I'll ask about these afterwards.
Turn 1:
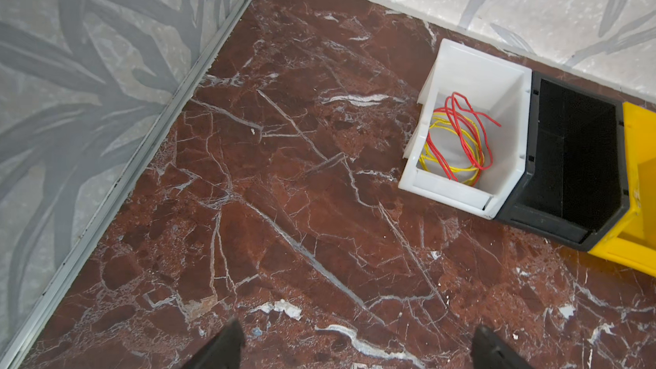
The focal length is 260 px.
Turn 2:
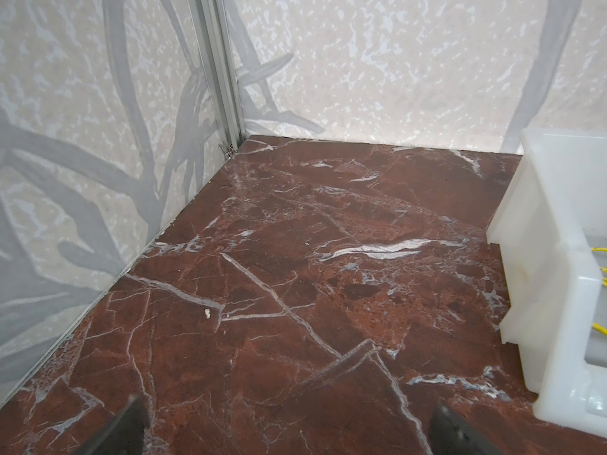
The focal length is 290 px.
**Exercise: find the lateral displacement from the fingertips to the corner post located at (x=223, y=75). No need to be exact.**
Left by 8 cm.

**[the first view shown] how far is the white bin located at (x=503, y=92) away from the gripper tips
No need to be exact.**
38 cm.

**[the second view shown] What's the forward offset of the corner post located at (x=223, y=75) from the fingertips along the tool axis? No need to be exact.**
42 cm.

